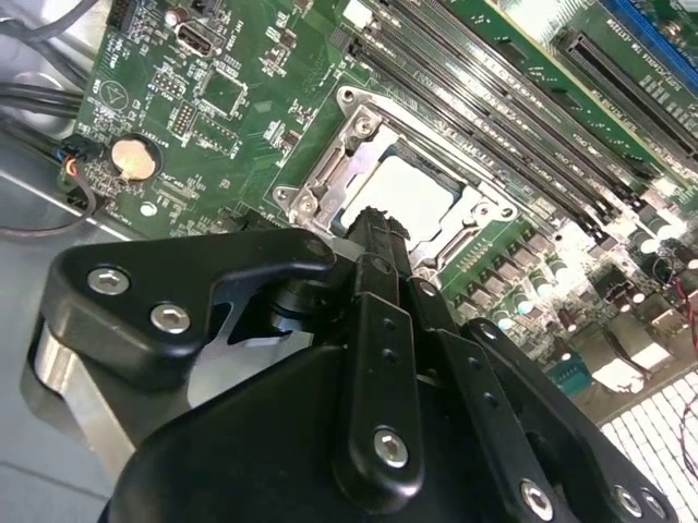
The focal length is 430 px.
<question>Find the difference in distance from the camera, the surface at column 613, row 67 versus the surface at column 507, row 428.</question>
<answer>Seen from the camera, the surface at column 613, row 67 lies further off than the surface at column 507, row 428 by about 8.8 centimetres.</answer>
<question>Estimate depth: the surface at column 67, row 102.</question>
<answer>The surface at column 67, row 102 has a depth from the camera of 20.0 centimetres.</answer>
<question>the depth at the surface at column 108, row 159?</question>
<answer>Relative to the camera, the surface at column 108, row 159 sits at a depth of 20.4 centimetres.</answer>
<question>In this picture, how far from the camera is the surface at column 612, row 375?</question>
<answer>The camera sees the surface at column 612, row 375 at a depth of 22.5 centimetres.</answer>
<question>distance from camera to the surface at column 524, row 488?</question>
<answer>The distance between the camera and the surface at column 524, row 488 comes out to 6.5 centimetres.</answer>
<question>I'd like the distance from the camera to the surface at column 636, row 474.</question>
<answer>The distance from the camera to the surface at column 636, row 474 is 8.4 centimetres.</answer>
